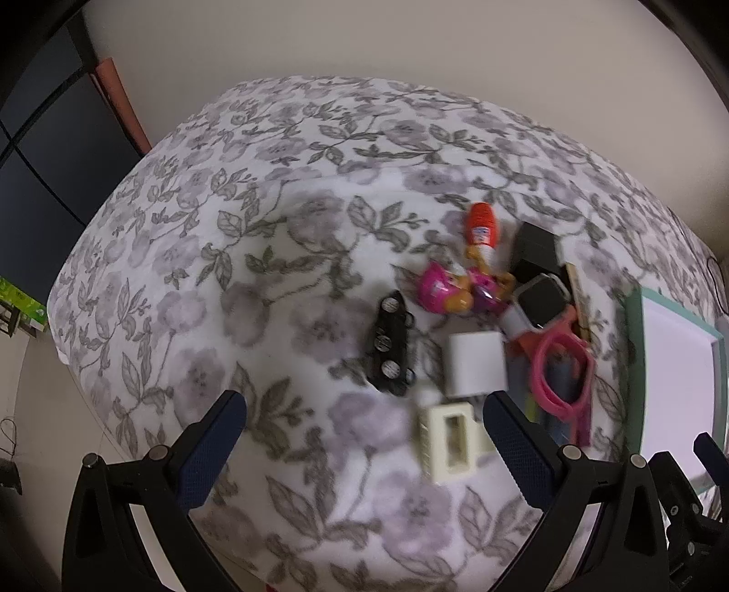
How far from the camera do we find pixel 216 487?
6.70 inches

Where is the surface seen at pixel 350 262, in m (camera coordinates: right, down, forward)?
(-0.011, -0.044, 0.239)

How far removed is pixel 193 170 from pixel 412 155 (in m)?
0.316

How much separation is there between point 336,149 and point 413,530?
0.398 meters

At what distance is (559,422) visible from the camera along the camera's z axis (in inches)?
5.76

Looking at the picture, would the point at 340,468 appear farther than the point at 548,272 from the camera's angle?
No

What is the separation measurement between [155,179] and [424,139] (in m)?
0.435

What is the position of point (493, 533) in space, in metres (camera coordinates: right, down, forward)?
(0.098, 0.167, 0.145)

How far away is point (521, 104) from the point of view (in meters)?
0.329

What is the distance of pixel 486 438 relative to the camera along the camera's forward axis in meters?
0.177

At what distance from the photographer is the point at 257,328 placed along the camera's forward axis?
221mm

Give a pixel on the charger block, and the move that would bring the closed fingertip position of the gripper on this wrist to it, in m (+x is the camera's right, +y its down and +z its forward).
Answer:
[476,364], offset (0.076, 0.000, 0.044)

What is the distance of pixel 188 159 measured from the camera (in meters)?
0.343

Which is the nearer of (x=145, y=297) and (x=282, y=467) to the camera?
(x=282, y=467)

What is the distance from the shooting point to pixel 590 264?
0.225m

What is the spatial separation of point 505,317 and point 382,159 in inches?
9.00

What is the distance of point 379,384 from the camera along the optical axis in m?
0.174

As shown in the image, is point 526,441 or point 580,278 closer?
point 526,441
